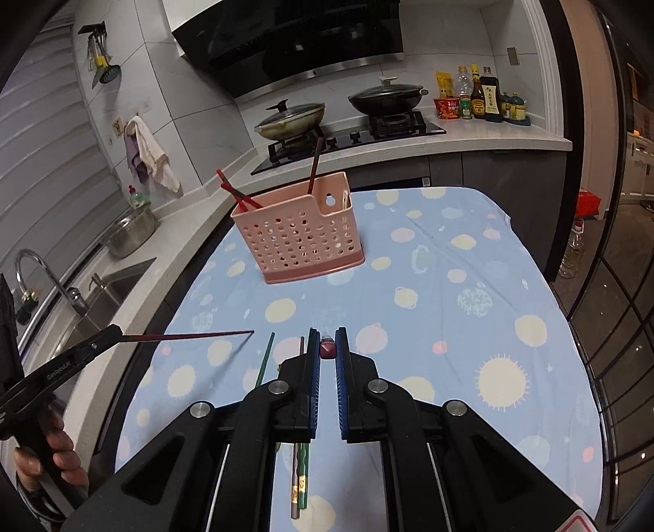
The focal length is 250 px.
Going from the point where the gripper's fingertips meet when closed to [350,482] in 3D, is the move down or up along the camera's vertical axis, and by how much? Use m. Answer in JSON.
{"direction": "down", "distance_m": 0.166}

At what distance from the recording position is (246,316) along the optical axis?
0.406 m

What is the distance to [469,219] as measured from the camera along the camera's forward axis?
1.440ft

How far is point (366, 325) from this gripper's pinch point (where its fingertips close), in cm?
20.8

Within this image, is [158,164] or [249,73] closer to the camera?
[158,164]

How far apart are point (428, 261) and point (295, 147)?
86.4 centimetres

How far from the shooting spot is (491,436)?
0.050 m

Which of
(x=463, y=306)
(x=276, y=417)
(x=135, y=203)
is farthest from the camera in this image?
(x=135, y=203)

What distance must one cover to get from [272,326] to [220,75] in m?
1.234

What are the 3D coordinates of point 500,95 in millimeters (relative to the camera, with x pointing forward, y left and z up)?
(723, -773, 806)

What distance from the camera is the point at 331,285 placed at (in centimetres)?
40.8

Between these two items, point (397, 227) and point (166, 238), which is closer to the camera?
point (397, 227)

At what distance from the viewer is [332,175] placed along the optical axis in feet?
1.263

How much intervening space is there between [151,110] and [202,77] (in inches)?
13.89

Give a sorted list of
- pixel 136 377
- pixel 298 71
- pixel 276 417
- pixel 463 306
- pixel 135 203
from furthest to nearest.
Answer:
pixel 298 71 > pixel 135 203 > pixel 136 377 > pixel 463 306 > pixel 276 417

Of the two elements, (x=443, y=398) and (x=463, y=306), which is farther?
(x=463, y=306)

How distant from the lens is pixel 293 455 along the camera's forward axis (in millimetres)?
221

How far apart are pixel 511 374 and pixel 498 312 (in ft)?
0.296

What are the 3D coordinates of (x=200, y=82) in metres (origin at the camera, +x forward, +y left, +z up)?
(0.796, 0.588, 0.884)

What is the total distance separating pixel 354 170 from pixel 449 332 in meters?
0.654

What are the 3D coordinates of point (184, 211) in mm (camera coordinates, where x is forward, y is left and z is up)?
(861, 565, 248)

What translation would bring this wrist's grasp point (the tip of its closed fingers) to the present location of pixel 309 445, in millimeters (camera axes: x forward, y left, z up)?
(97, 22, -146)

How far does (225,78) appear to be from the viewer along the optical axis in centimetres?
88.6

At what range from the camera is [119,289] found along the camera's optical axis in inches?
26.05

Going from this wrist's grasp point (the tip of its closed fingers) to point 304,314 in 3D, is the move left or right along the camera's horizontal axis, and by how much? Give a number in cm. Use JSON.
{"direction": "left", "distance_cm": 3.7}

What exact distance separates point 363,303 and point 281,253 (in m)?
0.157

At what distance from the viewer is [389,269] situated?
1.299 ft
